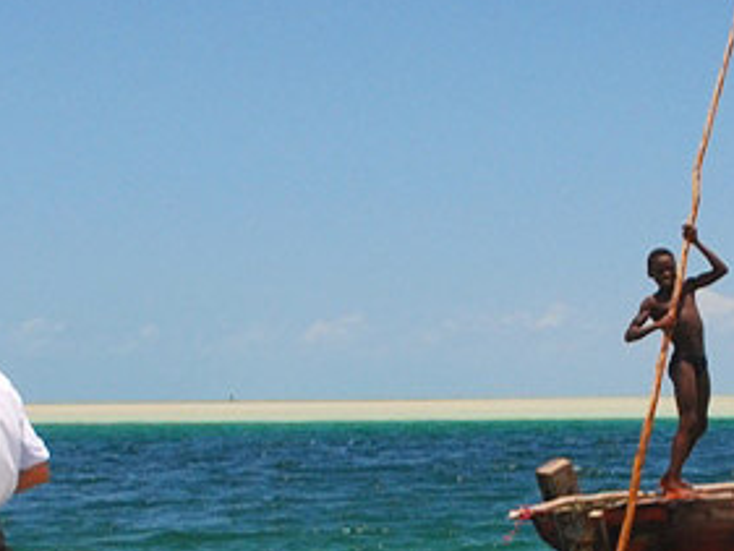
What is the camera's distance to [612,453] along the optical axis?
62.4 m

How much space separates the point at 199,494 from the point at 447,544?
14.0 m

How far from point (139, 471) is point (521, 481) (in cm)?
1257

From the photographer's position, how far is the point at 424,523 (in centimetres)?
2780

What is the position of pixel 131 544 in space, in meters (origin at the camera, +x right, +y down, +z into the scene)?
(-3.22, 3.73, 24.59)

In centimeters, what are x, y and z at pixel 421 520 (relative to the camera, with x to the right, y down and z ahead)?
(89, 400, 2841)

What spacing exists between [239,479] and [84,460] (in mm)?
17107

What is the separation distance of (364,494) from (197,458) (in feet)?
80.4

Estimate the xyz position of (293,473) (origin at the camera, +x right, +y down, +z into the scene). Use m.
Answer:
(-1.96, 5.39, 47.77)

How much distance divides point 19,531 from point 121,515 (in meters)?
3.08

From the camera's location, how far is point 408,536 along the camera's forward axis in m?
25.2

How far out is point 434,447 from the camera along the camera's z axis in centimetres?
7308

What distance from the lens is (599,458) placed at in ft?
191

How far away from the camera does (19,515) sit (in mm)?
31369

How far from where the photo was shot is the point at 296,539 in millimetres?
25096

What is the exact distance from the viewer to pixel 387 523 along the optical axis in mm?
27985

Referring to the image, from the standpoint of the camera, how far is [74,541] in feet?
83.1

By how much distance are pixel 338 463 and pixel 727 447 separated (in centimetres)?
1692
